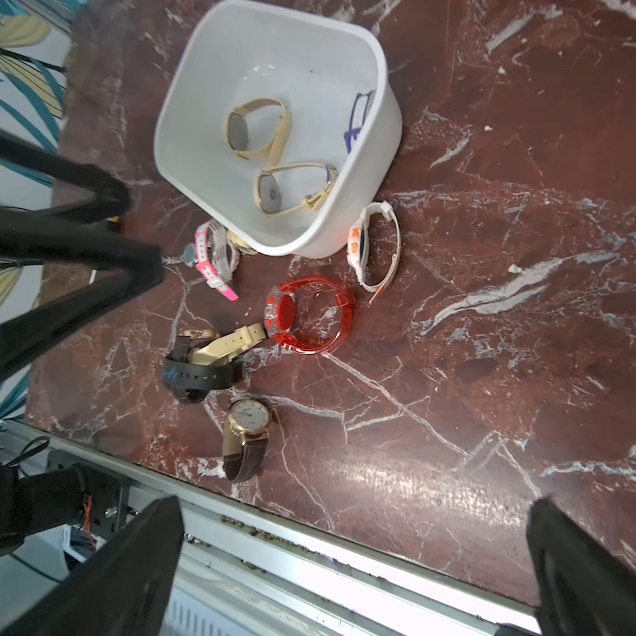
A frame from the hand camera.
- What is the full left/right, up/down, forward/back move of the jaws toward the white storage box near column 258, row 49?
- The fingertips need to go 0.095 m to the left, 0.150 m up and 0.383 m forward.
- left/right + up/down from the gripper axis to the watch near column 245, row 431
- To center the watch near column 245, row 431 on the tool axis, the gripper moves 0.089 m to the left and 0.134 m down.
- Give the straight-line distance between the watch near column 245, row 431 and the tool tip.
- Roughly 0.232 m.
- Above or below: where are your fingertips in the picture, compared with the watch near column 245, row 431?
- The fingertips appear below the watch near column 245, row 431 in the picture.
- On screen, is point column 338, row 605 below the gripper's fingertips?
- Yes.
